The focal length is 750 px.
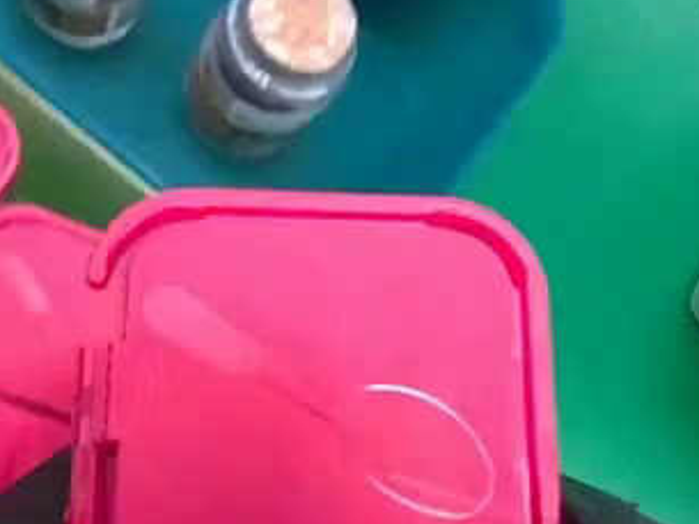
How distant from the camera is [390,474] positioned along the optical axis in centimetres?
7.1

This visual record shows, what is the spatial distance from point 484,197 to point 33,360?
0.194 meters

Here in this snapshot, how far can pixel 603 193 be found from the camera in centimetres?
31.7

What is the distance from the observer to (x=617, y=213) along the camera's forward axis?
0.319 m

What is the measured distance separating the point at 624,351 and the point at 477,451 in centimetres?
25.6

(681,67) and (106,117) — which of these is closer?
(106,117)

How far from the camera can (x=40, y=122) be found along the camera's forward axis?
17.1 centimetres

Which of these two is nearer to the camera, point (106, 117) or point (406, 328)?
point (406, 328)

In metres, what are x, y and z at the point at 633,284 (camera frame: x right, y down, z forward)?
(0.109, 0.010, 0.317)

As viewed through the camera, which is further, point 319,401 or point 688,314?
point 688,314

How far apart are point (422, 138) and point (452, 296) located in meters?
0.175

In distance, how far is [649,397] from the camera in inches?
12.34

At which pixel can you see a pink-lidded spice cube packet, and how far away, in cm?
(303, 435), 7.1 cm

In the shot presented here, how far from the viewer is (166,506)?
6.6 cm

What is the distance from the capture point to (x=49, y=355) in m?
0.141

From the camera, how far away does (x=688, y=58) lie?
34.5 centimetres

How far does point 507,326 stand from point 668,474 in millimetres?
267

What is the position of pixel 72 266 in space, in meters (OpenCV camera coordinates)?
(-0.056, 0.001, 0.145)
